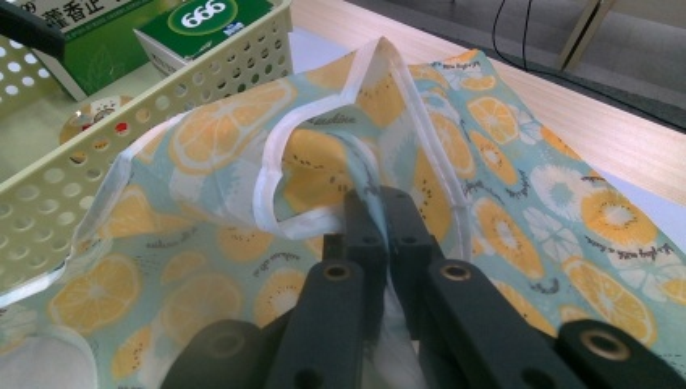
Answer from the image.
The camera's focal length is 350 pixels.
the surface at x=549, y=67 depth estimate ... 1319 mm
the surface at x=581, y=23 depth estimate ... 1194 mm
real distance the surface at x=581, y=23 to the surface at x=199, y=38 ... 1405 mm
